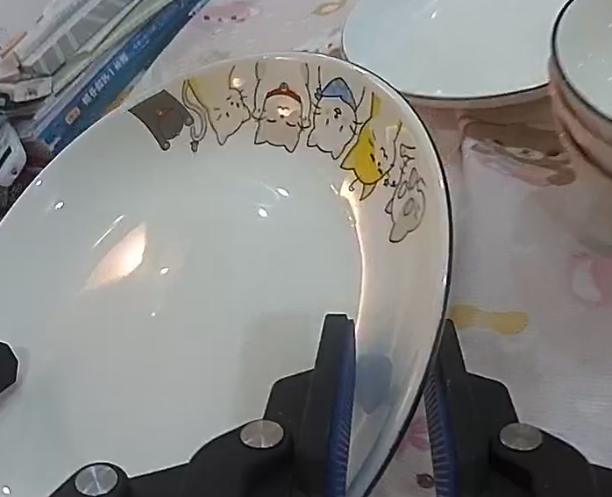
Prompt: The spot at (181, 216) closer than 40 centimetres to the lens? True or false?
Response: true

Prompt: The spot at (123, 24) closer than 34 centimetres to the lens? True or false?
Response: false

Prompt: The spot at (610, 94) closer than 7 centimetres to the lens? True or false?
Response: false

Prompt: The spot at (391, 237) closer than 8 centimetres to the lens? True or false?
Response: false

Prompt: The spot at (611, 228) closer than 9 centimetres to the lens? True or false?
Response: false

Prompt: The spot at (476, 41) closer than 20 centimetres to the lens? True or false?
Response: false

